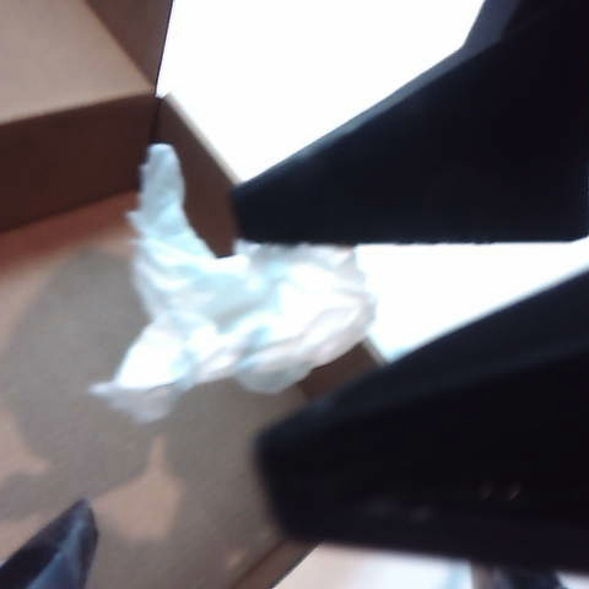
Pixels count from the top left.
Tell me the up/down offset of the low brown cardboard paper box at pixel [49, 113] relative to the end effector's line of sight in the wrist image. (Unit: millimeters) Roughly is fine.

up by 36

